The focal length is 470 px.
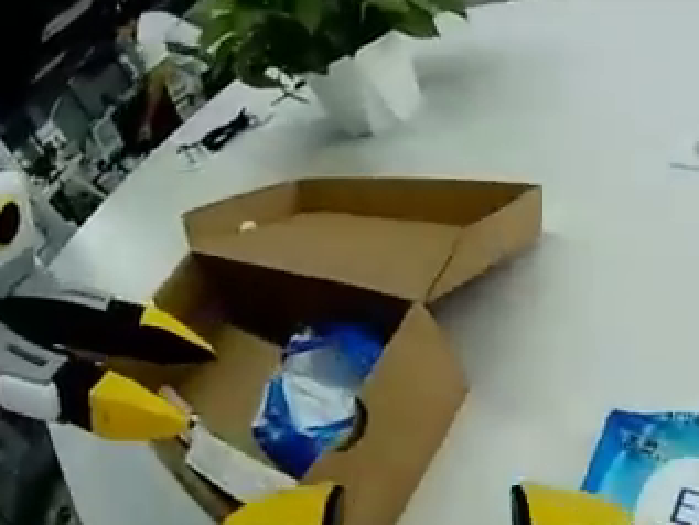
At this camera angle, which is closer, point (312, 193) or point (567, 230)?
point (567, 230)

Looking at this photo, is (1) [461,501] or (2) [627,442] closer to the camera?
(2) [627,442]

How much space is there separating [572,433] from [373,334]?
13.9cm

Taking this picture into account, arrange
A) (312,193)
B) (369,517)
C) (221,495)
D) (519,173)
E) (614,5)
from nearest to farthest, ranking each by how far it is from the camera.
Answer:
(369,517)
(221,495)
(519,173)
(312,193)
(614,5)

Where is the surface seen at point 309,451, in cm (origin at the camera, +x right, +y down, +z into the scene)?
(-2.6, 11.1, 25.9)

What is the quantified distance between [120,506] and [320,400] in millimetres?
294

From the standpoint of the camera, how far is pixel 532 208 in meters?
0.316

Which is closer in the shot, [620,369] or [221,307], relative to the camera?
[620,369]

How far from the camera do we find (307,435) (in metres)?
0.262

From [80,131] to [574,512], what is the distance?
6.944 metres

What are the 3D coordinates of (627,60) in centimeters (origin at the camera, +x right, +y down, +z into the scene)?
(34.8, -27.1, 48.4)

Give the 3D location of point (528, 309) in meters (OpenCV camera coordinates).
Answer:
(0.127, 0.034, 0.313)

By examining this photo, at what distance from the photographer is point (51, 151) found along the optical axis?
5.383 metres

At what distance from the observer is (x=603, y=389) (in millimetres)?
242

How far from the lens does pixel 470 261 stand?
0.260m

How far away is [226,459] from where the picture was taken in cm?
26.8

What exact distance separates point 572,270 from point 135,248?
0.832 meters

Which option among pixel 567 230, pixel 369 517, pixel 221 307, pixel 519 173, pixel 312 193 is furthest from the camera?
pixel 312 193

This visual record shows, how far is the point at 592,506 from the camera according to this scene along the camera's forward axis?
0.253 ft

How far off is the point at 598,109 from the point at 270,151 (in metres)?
0.578

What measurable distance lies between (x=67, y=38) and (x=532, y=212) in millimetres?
7099

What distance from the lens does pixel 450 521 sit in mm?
235

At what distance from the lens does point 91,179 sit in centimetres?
499.1
